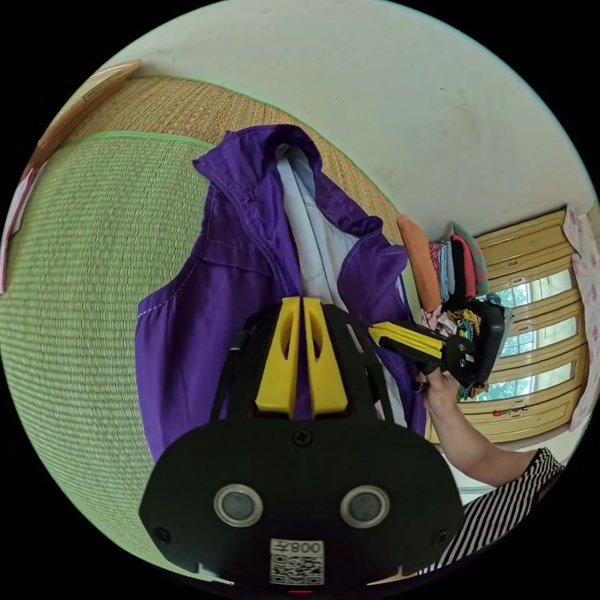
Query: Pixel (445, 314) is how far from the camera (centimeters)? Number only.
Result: 70.3
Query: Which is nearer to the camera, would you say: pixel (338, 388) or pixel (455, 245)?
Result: pixel (338, 388)
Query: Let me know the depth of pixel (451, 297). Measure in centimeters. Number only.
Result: 87.4
